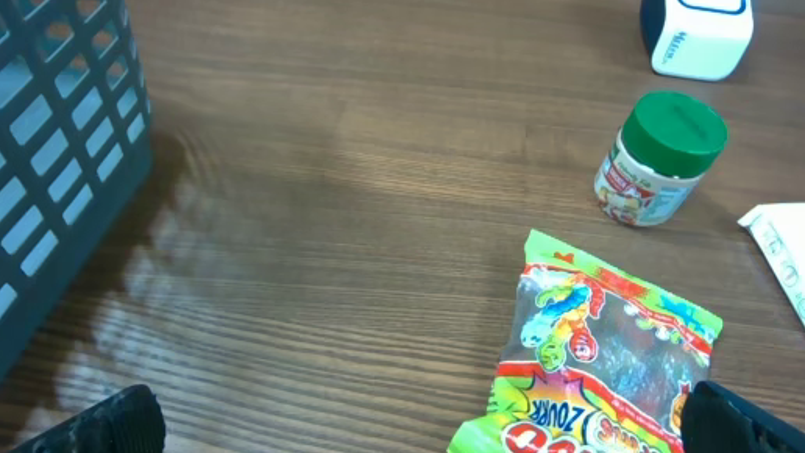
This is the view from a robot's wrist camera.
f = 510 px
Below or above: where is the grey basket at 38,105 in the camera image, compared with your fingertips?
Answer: above
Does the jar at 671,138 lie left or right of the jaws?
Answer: right
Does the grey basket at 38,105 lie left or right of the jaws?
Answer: left
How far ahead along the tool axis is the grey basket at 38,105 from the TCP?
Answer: 0.186 meters
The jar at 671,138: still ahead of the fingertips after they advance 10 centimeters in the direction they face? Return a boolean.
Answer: true
